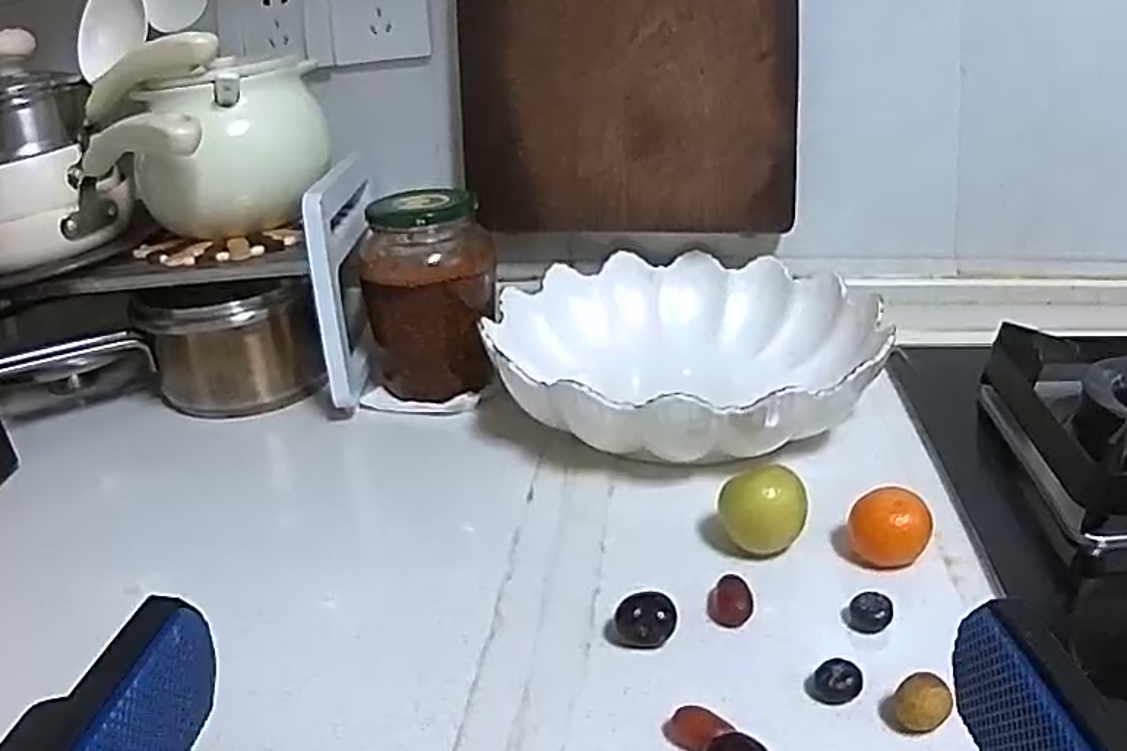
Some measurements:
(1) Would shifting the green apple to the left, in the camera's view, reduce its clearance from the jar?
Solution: yes
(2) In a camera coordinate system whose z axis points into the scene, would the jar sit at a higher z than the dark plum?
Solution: yes
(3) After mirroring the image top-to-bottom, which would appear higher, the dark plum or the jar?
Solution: the dark plum
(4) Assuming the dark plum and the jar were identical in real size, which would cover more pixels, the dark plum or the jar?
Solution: the dark plum
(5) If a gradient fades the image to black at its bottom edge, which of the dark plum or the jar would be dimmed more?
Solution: the dark plum
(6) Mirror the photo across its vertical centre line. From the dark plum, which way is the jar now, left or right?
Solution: right
